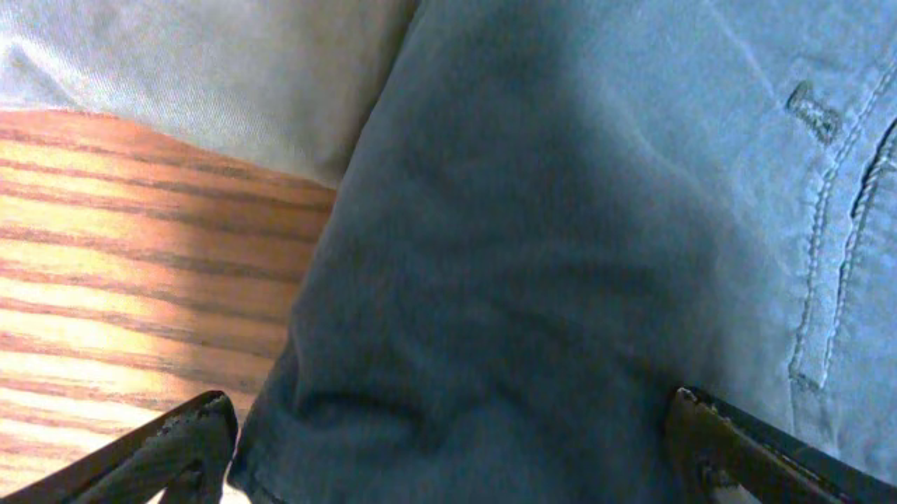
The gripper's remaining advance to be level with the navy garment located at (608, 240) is 0.024 m.
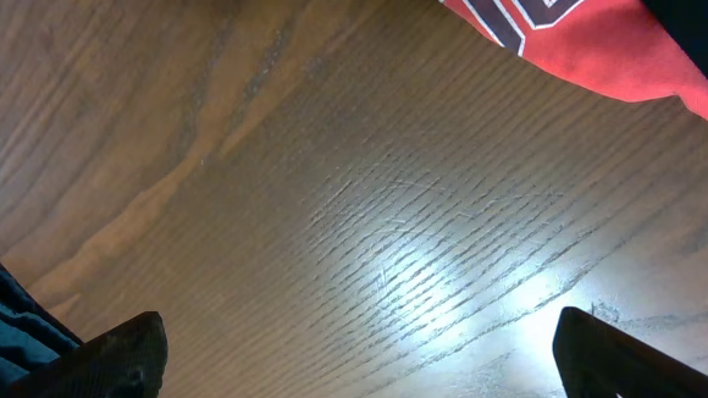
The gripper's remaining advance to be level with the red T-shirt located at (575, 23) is 0.098 m.
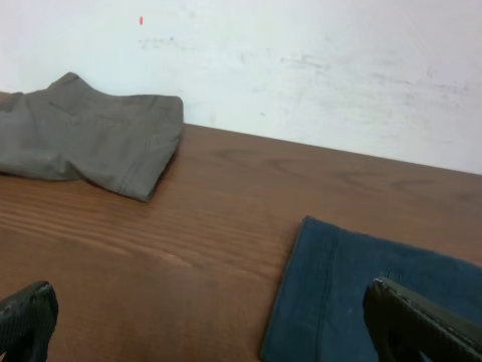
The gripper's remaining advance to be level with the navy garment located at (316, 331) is 0.117 m.
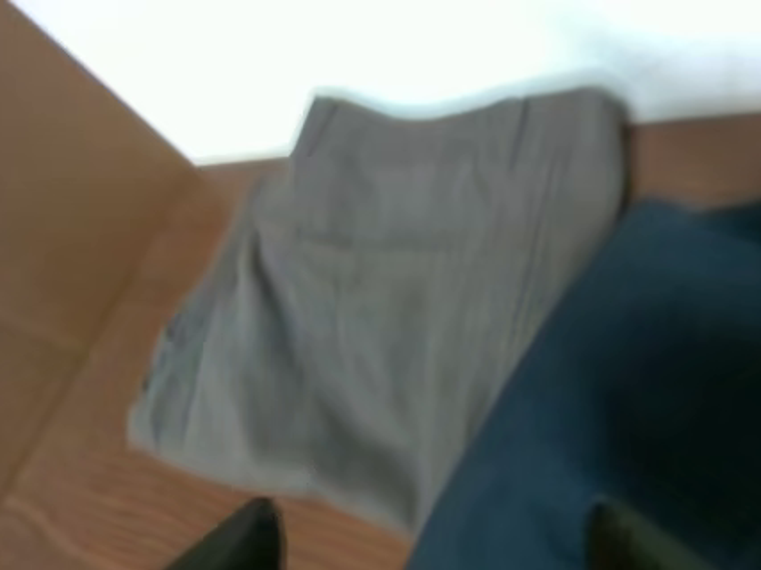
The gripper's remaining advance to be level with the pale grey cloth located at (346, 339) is 0.232 m.
